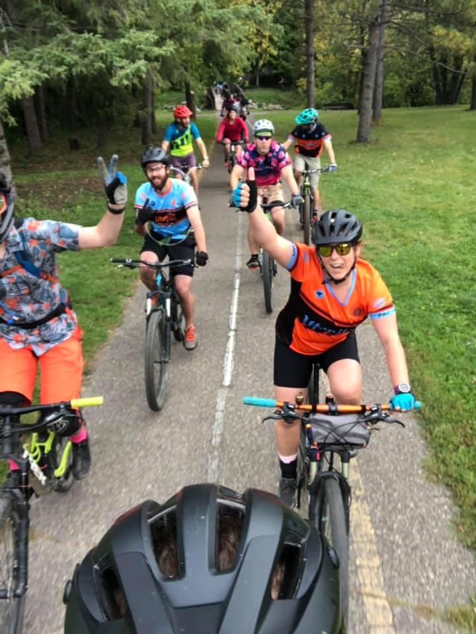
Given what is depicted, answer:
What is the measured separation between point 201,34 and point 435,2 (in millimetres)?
10421

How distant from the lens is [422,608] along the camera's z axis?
2.69m

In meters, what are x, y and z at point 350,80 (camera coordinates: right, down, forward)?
(11.50, -24.31, 50.06)

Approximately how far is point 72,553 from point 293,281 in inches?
88.3

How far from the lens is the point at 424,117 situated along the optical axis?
30.9 metres

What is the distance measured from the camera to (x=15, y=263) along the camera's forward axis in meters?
2.90

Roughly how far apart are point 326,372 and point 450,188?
38.7 ft

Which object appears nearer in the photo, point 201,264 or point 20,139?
point 201,264

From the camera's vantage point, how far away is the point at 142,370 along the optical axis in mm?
5379

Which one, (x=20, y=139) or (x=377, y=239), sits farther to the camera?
(x=20, y=139)

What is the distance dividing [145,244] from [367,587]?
3851 millimetres

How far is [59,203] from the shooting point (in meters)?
12.6

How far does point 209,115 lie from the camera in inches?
1515

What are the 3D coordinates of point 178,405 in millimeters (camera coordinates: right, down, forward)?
(-570, 857, 4703)

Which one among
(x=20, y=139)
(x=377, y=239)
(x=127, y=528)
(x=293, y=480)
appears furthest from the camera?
(x=20, y=139)

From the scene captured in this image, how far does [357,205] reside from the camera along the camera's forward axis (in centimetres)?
1156

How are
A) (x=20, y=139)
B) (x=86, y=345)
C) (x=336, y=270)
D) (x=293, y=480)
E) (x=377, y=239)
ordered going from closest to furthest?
(x=336, y=270) < (x=293, y=480) < (x=86, y=345) < (x=377, y=239) < (x=20, y=139)

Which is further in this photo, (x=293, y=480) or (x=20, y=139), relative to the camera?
(x=20, y=139)

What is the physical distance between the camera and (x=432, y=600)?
2.72m

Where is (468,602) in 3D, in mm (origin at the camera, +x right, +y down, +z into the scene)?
(1273, 1579, 2695)

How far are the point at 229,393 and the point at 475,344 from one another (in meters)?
2.82

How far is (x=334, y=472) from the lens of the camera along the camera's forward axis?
97.3 inches

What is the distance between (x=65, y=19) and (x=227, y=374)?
31.7 ft
